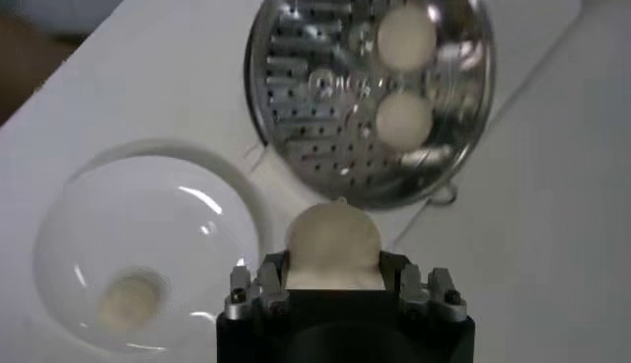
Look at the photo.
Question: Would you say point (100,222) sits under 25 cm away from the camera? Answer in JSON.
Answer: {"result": false}

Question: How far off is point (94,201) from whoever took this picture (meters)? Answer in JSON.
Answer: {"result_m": 0.464}

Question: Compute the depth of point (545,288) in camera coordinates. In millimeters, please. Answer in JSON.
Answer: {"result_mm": 703}

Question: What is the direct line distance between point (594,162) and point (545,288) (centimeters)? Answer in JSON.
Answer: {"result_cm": 28.7}

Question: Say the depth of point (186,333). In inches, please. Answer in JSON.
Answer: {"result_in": 21.5}

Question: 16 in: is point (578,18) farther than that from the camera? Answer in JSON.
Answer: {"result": true}

